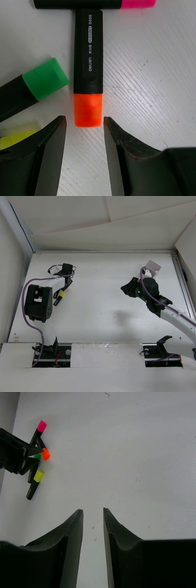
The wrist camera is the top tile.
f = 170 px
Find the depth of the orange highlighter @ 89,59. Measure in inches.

5.9 inches or so.

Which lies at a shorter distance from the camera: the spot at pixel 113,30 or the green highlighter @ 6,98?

The nearer one is the green highlighter @ 6,98.

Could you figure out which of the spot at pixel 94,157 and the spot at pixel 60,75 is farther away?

The spot at pixel 94,157 is further.

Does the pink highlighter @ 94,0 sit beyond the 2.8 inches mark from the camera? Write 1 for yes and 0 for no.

1

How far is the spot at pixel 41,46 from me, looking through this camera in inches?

The depth is 6.0 inches.

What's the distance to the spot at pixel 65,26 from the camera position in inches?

Close to 6.0 inches.

